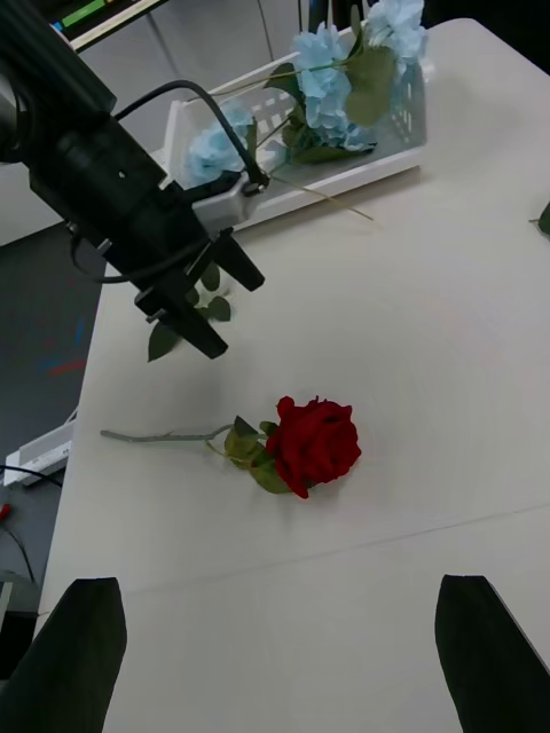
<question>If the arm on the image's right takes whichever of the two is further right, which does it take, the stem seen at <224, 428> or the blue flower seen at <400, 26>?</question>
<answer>the blue flower</answer>
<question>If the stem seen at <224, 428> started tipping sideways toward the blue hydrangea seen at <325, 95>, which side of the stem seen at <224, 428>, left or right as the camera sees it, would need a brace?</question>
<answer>right</answer>
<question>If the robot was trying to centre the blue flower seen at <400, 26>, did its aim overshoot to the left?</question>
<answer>yes</answer>
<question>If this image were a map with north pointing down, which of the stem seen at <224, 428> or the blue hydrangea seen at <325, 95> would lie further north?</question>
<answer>the stem</answer>
